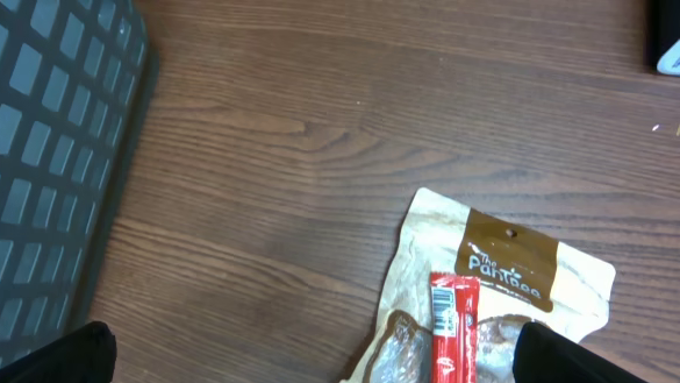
### How far do I need to slide sideways to line up with the pale snack bag near (546, 284)?
171 millimeters right

### How far are the gripper fingertips from the long red stick packet near (453, 289)?
198 millimeters

### What distance separates the pale snack bag near (546, 284) from the camera?
268 millimeters

